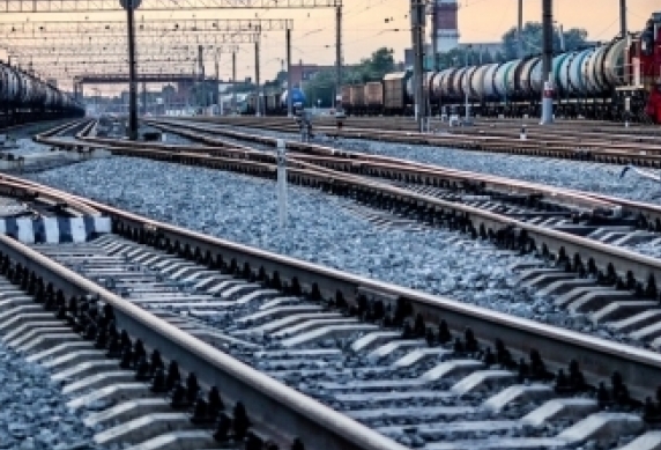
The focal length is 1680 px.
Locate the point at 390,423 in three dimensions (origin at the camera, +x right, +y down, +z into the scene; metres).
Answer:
(0.25, 0.82, 7.04)

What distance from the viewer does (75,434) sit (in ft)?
23.6

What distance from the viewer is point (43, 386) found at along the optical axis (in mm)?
8358

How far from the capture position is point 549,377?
7779mm

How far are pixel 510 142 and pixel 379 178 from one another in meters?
9.00

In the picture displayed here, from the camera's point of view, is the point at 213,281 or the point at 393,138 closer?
the point at 213,281

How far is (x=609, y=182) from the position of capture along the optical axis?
21.4m

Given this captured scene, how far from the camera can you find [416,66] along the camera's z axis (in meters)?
41.0

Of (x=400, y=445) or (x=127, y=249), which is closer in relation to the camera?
(x=400, y=445)

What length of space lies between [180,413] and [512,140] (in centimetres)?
2719

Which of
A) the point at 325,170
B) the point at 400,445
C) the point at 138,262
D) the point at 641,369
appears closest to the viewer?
the point at 400,445

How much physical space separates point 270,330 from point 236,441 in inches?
131

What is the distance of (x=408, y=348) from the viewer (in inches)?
352

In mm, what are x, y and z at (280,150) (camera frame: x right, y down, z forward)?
(-507, -747, 16993)

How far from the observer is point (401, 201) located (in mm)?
17960

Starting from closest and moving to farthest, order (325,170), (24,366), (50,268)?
(24,366)
(50,268)
(325,170)

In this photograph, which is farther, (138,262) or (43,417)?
(138,262)

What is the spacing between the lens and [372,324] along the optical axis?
9.87m

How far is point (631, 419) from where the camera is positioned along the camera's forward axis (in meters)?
6.70

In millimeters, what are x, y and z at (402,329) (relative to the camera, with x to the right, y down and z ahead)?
(407, 584, 9521)

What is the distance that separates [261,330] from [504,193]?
865 centimetres

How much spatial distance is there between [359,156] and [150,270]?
13.2 m

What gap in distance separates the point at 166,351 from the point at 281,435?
6.74ft
